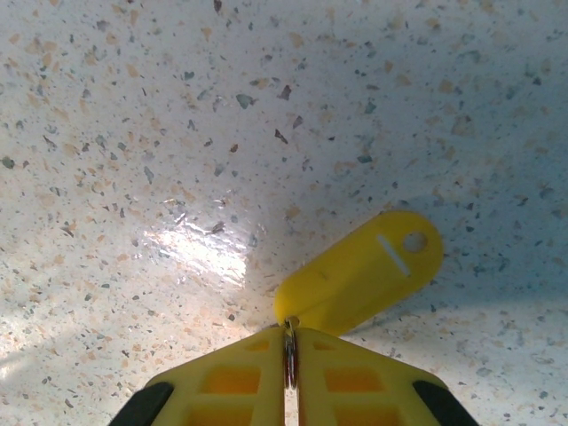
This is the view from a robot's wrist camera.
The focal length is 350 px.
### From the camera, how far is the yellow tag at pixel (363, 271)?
roughly 9.1 centimetres

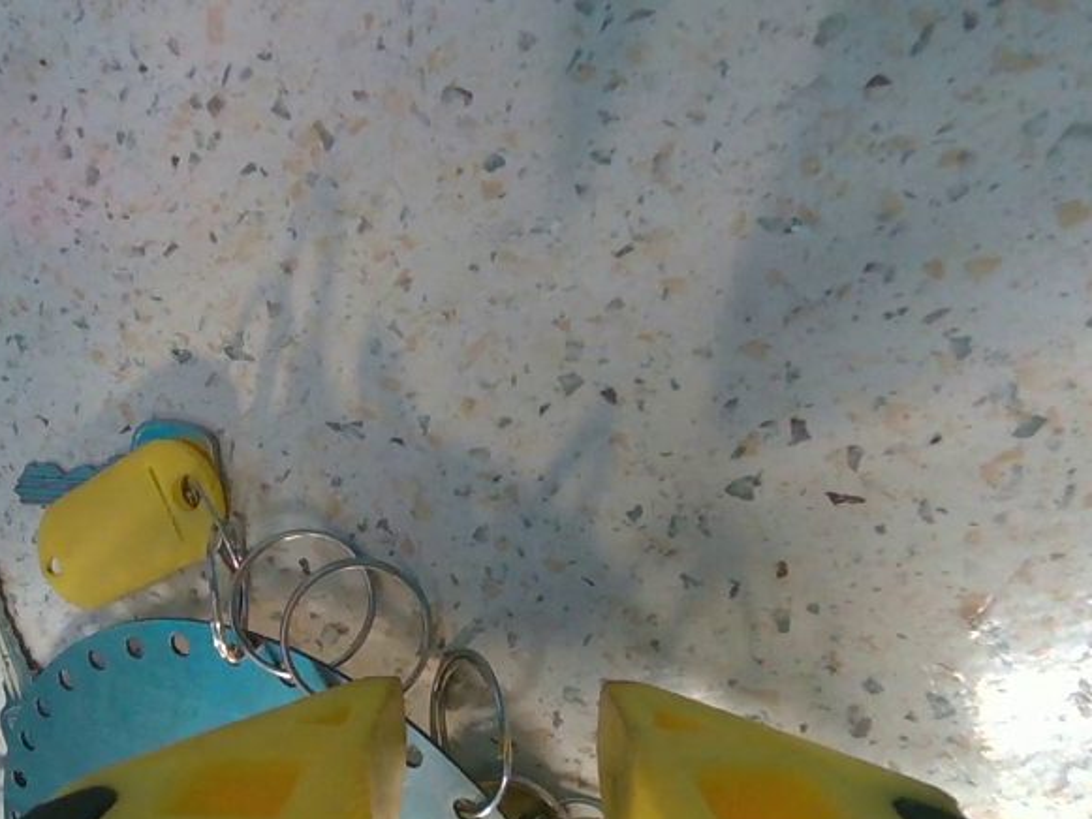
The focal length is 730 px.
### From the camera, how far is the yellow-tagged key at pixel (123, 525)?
roughly 13.0 centimetres

